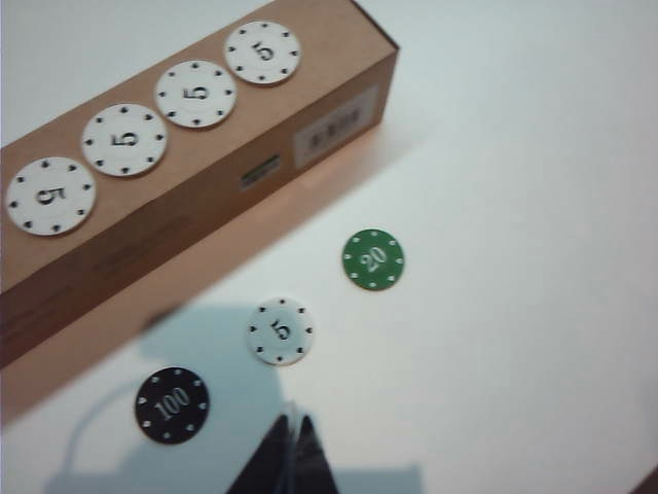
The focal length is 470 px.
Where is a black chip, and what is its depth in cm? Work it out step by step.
Location: (172, 407)
Opposite edges: (135, 406), (209, 406)
Span in pixels = 209 - 135 = 74 px
Actual span ≈ 3.9 cm
Distance = focal length × actual span / span in pixels = 470 × 3.9 / 74 = 24.8 cm
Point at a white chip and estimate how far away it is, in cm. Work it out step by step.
Location: (280, 329)
Opposite edges: (280, 297), (280, 365)
Span in pixels = 365 - 297 = 68 px
Actual span ≈ 3.9 cm
Distance = focal length × actual span / span in pixels = 470 × 3.9 / 68 = 27.0 cm
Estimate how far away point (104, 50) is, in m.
0.315
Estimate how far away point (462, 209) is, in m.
0.301
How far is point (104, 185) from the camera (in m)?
0.217
